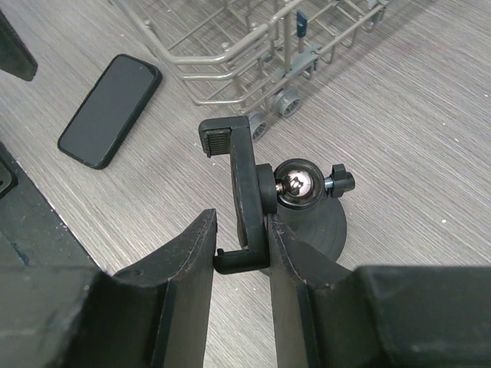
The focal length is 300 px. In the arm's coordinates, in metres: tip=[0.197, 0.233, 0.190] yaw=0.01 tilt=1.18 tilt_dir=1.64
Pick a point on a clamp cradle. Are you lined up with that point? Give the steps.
Clamp cradle: at (295, 192)
Where the gripper would land if lowered vertically: (241, 219)
Offset right in the picture ≈ 0.027 m
Offset up in the picture ≈ 0.014 m
Picture right, in the arm's axes = (cos(yaw), sin(yaw)) = (cos(0.01), sin(0.01)) = (1.000, 0.010)
Picture up, in the arm's axes = (-sin(yaw), cos(yaw)) = (-0.010, 1.000)
Move = offset right · picture right + offset up · picture up = 0.027 · (1.000, 0.010) + 0.014 · (-0.010, 1.000) = (0.027, 0.014) m
New position = tip + move = (0.197, 0.233) + (0.027, 0.014) = (0.224, 0.247) m
Distance to move = √(0.027² + 0.014²) = 0.030 m
Lined up (within 0.02 m)? 0.030 ≥ 0.02, so no
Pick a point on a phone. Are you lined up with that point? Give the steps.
Phone: at (93, 137)
Where the gripper would land if lowered vertically: (241, 219)
Offset right in the picture ≈ -0.210 m
Offset up in the picture ≈ 0.135 m
Picture right, in the arm's axes = (cos(yaw), sin(yaw)) = (cos(0.01), sin(0.01)) = (1.000, 0.010)
Picture up, in the arm's axes = (-sin(yaw), cos(yaw)) = (-0.010, 1.000)
Move = offset right · picture right + offset up · picture up = -0.210 · (1.000, 0.010) + 0.135 · (-0.010, 1.000) = (-0.211, 0.133) m
New position = tip + move = (0.197, 0.233) + (-0.211, 0.133) = (-0.014, 0.366) m
Distance to move = √((-0.211)² + 0.133²) = 0.249 m
Lined up (within 0.02 m)? 0.249 ≥ 0.02, so no
